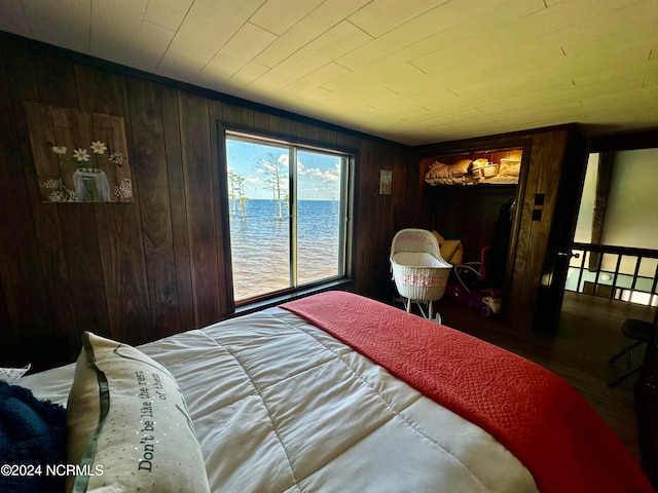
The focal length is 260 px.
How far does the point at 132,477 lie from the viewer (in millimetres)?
447

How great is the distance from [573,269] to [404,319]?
5483 mm

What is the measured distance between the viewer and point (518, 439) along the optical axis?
0.74 metres

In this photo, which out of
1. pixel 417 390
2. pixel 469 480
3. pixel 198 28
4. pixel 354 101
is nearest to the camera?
pixel 469 480

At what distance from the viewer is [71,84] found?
141cm

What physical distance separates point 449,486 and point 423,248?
276 centimetres

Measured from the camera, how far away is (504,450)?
72 cm

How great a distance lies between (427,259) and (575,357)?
5.10 ft

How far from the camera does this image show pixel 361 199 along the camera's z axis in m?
3.07

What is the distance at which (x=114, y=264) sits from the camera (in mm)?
1630

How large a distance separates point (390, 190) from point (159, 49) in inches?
105

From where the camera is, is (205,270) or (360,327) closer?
(360,327)

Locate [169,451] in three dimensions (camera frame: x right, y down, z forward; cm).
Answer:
(-33, 42, 53)

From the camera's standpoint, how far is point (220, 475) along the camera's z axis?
0.65 m

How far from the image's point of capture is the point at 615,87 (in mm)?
1653

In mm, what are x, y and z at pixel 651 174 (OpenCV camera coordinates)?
(5124, -1152, 4125)

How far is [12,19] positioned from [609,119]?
3.98 meters

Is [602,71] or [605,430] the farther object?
[602,71]

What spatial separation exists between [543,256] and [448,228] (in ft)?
4.88

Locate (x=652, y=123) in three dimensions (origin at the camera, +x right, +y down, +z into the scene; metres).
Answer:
(2.88, -1.09, 2.31)

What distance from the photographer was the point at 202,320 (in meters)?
2.03

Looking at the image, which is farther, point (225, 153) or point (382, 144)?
point (382, 144)

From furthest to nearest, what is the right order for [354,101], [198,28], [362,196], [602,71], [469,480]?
[362,196] → [354,101] → [602,71] → [198,28] → [469,480]
